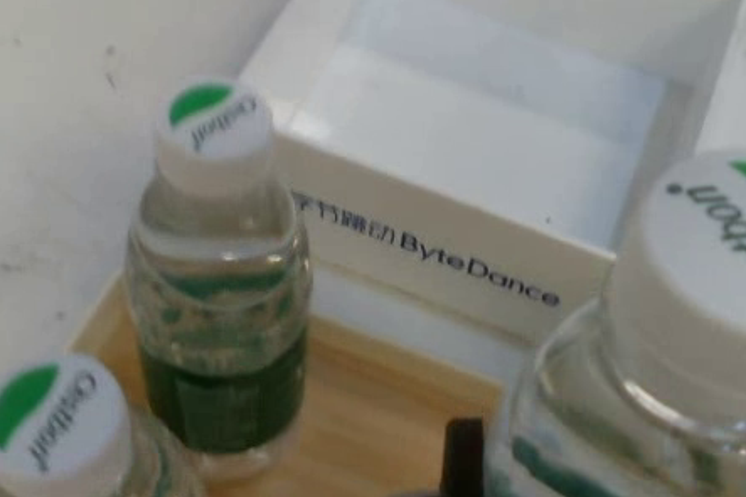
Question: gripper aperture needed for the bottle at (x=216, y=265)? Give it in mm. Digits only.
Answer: 56

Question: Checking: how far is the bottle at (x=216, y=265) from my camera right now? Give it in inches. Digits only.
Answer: 11.6

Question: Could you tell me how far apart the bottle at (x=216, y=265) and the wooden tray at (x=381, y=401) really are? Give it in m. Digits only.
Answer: 0.156

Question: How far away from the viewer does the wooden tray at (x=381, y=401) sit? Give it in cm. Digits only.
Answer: 43.5

